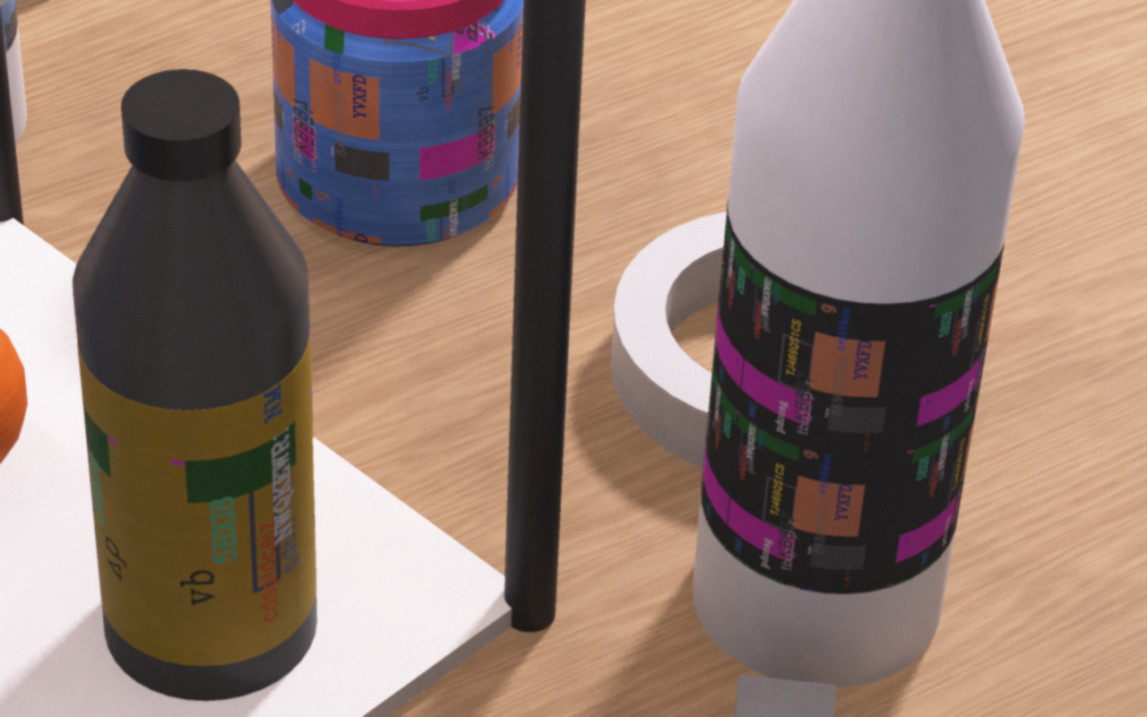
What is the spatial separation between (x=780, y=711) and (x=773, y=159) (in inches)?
6.52

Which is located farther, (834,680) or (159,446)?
(834,680)

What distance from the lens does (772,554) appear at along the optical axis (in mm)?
875

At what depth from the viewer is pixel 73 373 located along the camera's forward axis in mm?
983

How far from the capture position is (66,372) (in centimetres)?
98.3

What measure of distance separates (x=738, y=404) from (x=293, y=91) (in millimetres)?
239

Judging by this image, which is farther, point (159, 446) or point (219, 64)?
point (219, 64)

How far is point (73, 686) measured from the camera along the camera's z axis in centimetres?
88.3

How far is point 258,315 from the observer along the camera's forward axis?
0.797 metres

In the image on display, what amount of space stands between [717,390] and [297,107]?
22.4 cm

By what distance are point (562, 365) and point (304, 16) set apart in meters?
0.207

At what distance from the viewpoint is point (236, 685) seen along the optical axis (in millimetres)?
879

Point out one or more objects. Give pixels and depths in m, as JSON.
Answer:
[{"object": "bottle", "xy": [197, 405], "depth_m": 0.804}]

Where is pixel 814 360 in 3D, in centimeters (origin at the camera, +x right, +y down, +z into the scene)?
(6.5, 0.1, 82.3)

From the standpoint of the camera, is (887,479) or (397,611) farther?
(397,611)

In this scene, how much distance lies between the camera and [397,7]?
3.218 feet

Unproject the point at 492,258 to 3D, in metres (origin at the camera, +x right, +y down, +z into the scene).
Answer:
(-0.028, -0.034, 1.047)

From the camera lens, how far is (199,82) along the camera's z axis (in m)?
0.784
